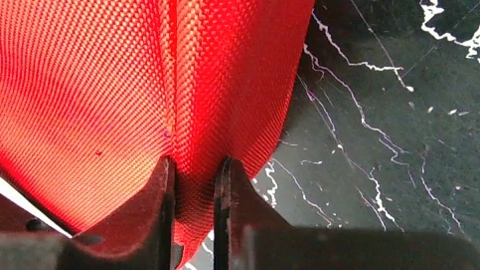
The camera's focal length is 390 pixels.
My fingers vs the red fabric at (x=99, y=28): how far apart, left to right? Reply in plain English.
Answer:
Relative to the jaws, the side-to-side position of the red fabric at (x=99, y=28) is 1.1 inches to the left.
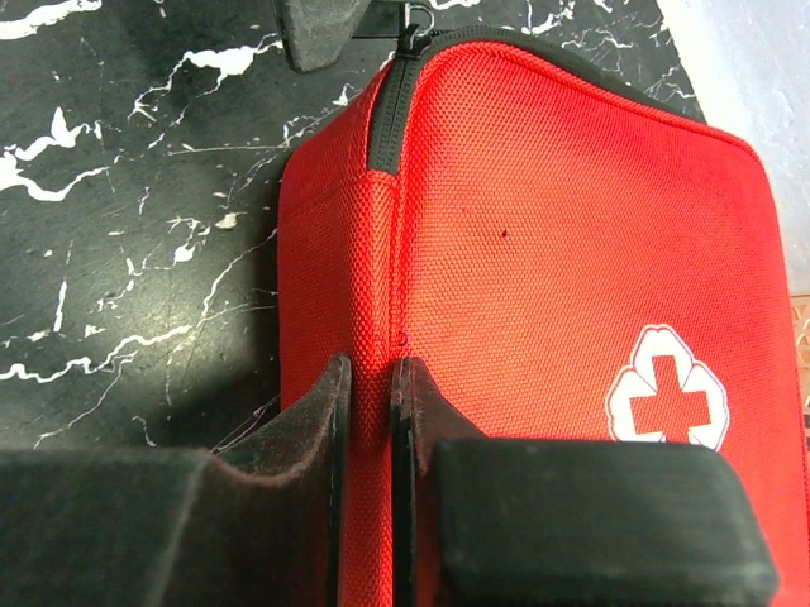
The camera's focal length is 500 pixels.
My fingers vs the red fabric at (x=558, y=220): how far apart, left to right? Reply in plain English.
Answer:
Relative to the jaws, the side-to-side position of the red fabric is 2.5 inches to the right.
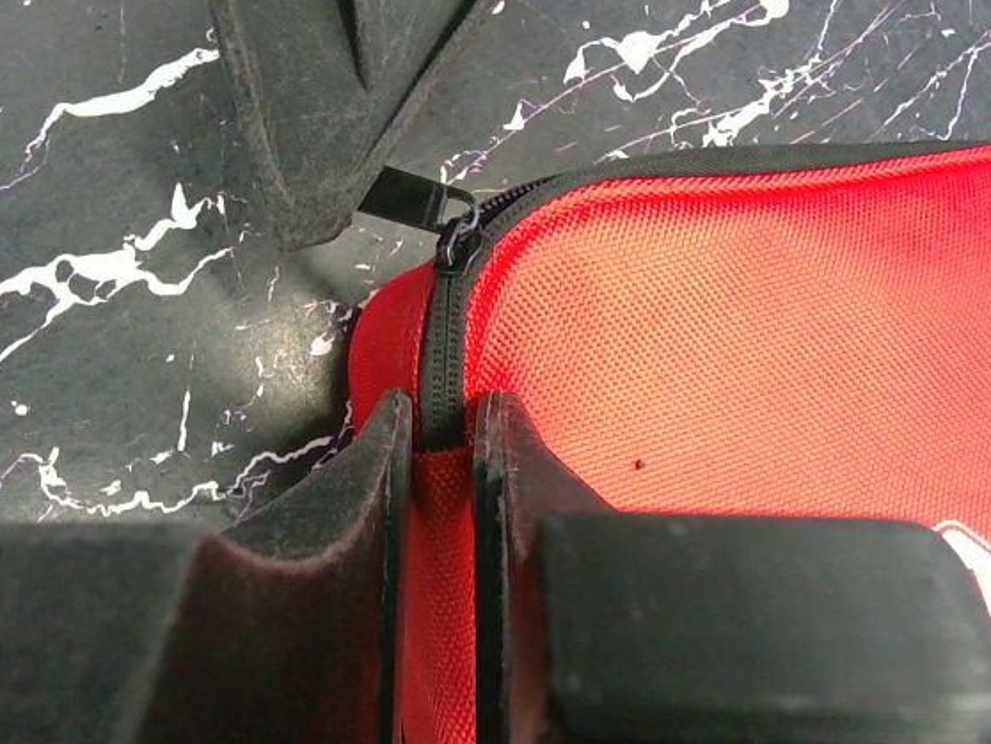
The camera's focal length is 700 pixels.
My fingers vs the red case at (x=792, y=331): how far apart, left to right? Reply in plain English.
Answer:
Relative to the jaws, the side-to-side position of the red case is 3.2 inches to the right.
